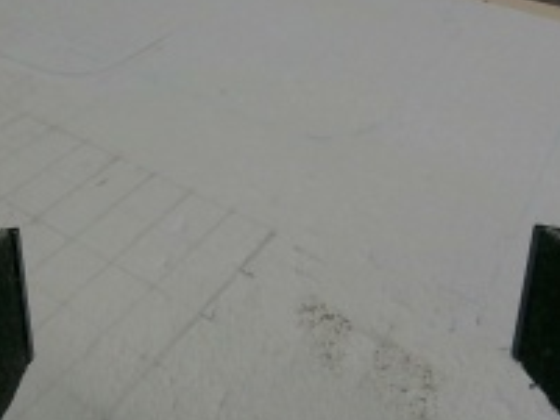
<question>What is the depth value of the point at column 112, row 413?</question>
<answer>16.7 cm</answer>
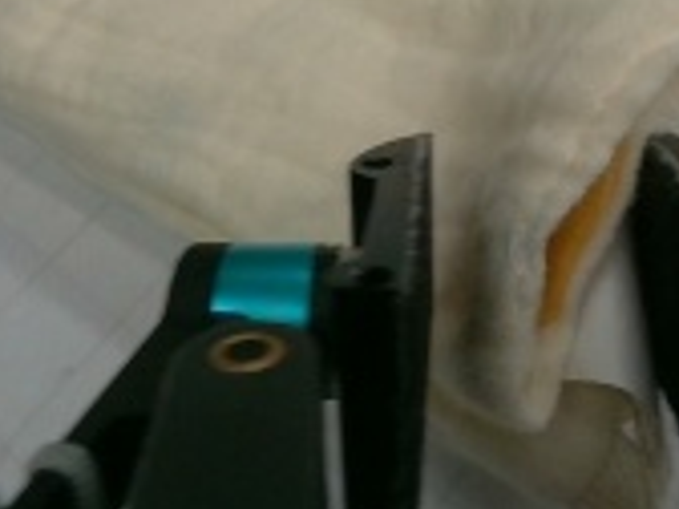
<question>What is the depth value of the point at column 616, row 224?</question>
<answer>9.5 cm</answer>
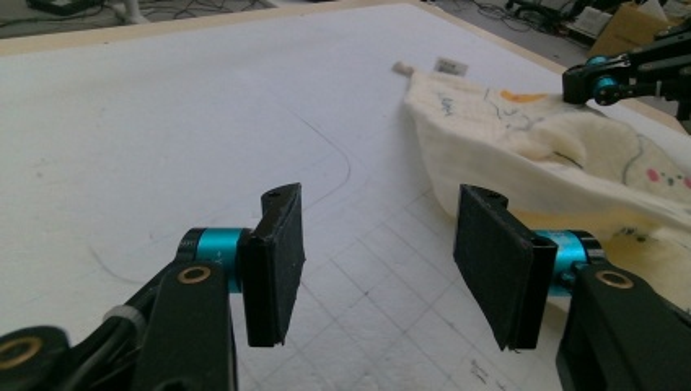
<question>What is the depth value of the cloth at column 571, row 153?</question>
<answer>22.8 cm</answer>
